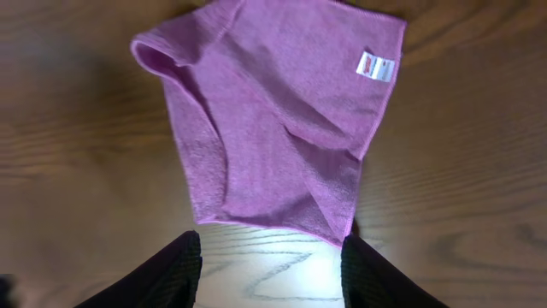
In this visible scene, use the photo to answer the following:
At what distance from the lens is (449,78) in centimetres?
25.9

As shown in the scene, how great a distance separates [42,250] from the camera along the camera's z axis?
45.3 cm

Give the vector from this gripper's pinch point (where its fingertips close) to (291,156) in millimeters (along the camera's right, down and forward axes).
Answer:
(23, -30, 218)

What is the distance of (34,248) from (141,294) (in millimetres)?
555

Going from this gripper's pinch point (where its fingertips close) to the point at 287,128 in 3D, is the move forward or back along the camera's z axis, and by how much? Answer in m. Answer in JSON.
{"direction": "forward", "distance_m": 0.197}

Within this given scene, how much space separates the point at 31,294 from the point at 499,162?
0.72 meters

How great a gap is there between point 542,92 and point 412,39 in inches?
4.74

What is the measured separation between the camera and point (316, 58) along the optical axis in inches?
11.25

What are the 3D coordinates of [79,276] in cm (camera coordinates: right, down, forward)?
(-31.0, 20.0, 44.3)

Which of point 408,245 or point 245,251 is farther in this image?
point 245,251

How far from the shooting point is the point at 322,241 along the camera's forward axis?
12.77 inches

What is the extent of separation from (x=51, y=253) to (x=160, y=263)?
51.8 cm

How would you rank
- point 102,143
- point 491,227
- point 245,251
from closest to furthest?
point 491,227
point 245,251
point 102,143

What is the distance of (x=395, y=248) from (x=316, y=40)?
0.782 feet

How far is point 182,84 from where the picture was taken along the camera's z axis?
0.32 meters

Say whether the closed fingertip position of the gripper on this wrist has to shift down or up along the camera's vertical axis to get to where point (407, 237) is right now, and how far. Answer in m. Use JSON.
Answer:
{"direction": "down", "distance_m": 0.057}

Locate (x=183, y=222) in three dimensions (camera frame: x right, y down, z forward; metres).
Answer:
(-0.117, 0.094, 0.370)

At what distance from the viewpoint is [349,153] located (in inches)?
11.62

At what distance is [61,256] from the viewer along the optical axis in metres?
0.45

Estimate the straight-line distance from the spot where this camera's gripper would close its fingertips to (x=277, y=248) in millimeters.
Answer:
260

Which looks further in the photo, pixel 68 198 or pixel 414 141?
pixel 68 198

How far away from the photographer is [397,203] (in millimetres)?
294

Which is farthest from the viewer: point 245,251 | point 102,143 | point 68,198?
point 68,198

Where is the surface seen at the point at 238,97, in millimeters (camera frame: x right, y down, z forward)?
(-37, -62, 315)

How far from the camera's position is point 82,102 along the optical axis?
37.5cm

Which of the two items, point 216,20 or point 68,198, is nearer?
point 216,20

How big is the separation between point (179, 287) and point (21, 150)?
0.50m
